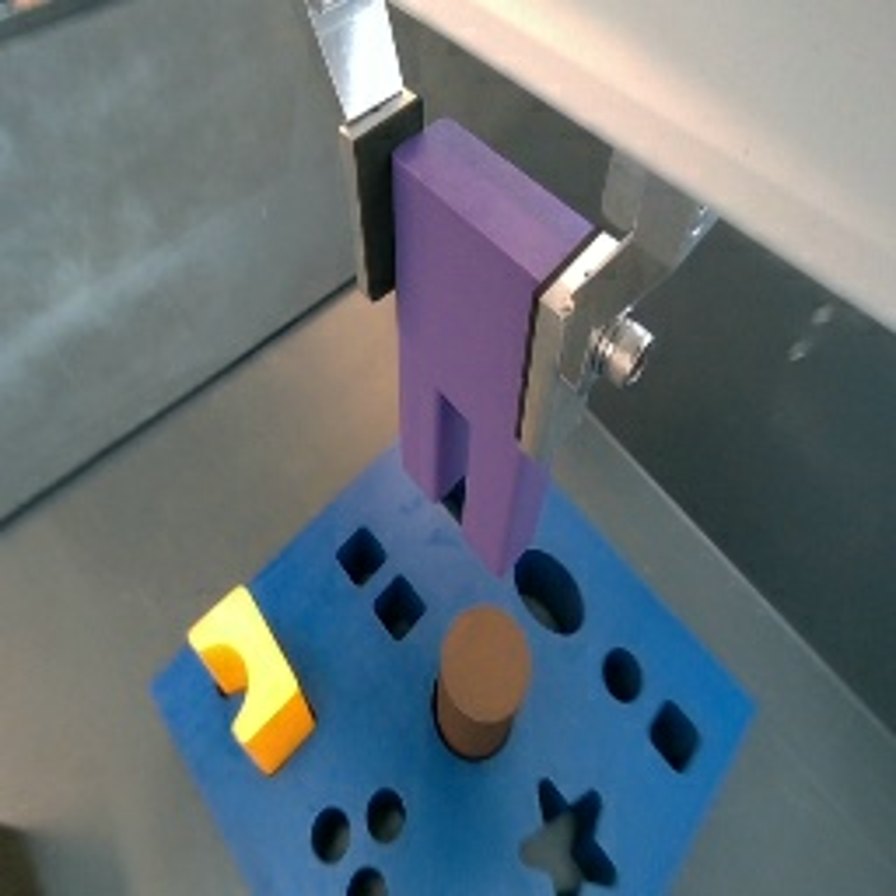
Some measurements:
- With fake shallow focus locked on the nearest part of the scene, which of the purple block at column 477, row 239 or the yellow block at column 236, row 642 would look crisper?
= the purple block
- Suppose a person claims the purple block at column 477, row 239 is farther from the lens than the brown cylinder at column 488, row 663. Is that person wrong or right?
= wrong
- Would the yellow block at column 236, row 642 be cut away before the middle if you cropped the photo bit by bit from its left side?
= yes
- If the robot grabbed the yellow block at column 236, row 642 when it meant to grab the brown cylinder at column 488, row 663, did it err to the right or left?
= left
